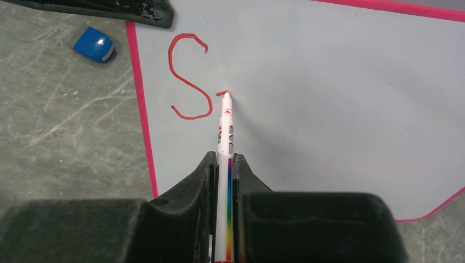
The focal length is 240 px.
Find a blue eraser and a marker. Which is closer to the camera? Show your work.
Blue eraser: pixel (89, 42), depth: about 35.4 cm
Marker: pixel (223, 238), depth: about 10.3 cm
Compare the depths: 10.3 < 35.4
Closer: marker
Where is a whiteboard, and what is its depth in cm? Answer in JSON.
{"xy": [341, 75], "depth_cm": 19.3}
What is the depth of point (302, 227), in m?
0.032
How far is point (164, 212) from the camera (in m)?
0.044
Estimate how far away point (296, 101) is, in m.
0.208
